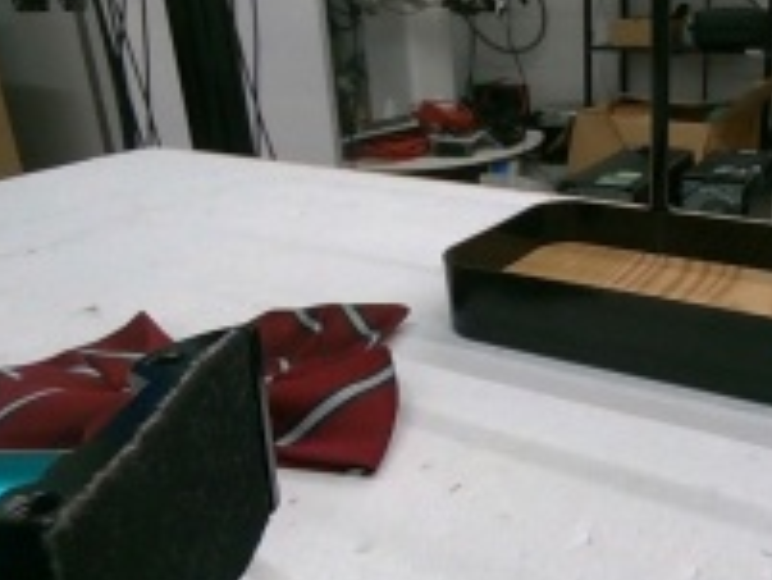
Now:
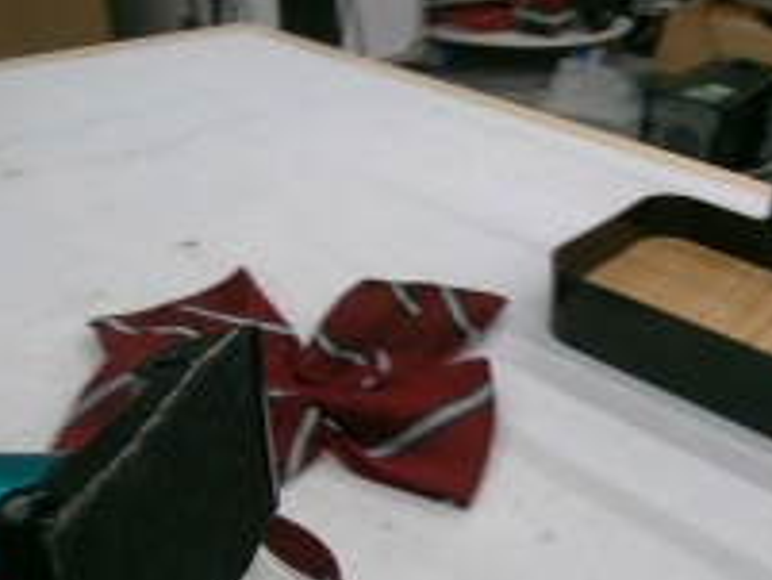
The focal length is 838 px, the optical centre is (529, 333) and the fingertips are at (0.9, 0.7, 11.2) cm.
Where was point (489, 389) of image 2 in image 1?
[389, 374]
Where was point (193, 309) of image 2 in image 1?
[93, 351]
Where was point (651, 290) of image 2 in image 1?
[549, 274]
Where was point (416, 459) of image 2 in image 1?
[318, 440]
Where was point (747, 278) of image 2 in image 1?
[641, 263]
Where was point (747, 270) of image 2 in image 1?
[640, 258]
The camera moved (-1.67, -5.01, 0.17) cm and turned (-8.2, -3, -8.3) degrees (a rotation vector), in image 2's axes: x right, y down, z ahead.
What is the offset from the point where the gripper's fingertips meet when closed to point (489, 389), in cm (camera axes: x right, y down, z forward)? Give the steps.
In image 1: (389, 374)
Lens distortion: small
Corrected for the turn = (389, 374) rotated by (8.2, 3, 8.3) degrees = (437, 237)
Disparity in y = 237 - 389 = -152 px
Pixels from centre = 237 - 333 = -96 px
Depth = (focal length * move down - pixels from centre * move ahead) / disparity = (838 * (-5.01) - (-96) * 0.17) / (-152) = (-4198.38 - (-16.32)) / (-152) = -4182.06 / (-152) = 27.5 cm
Right of the camera = (x - centre x) * depth / focal length = (489 - 529) * 27.5 / 838 = -1.3 cm
Down from the camera = (y - centre y) * depth / focal length = (389 - 333) * 27.5 / 838 = 1.8 cm
Offset = (right, down, depth) - fingertips = (-1.3, 1.8, 27.5) - (0.9, 0.7, 11.2) = (-2.2, 1.1, 16.3) cm
Between the fingers? no
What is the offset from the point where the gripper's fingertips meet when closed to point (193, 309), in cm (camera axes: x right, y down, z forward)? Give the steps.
In image 1: (93, 351)
Lens distortion: small
Corrected for the turn = (93, 351) rotated by (8.2, 3, 8.3) degrees = (153, 173)
Disparity in y = 173 - 309 = -136 px
Pixels from centre = 173 - 333 = -160 px
Depth = (focal length * move down - pixels from centre * move ahead) / disparity = (838 * (-5.01) - (-160) * 0.17) / (-136) = (-4198.38 - (-27.2)) / (-136) = -4171.18 / (-136) = 30.7 cm
Right of the camera = (x - centre x) * depth / focal length = (193 - 529) * 30.7 / 838 = -12.3 cm
Down from the camera = (y - centre y) * depth / focal length = (309 - 333) * 30.7 / 838 = -0.9 cm
Offset = (right, down, depth) - fingertips = (-12.3, -0.9, 30.7) - (0.9, 0.7, 11.2) = (-13.2, -1.6, 19.5) cm
Between the fingers? no
